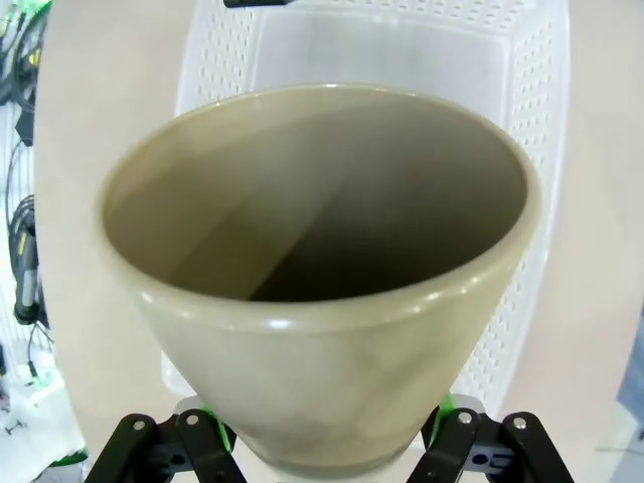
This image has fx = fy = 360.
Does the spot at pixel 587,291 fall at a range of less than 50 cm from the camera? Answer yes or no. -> Yes
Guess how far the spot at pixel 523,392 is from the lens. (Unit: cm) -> 25.6 cm
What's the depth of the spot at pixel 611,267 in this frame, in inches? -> 8.8 in
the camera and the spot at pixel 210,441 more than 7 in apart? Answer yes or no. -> No
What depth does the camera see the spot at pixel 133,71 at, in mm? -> 254 mm
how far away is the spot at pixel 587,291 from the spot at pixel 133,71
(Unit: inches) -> 16.3 in
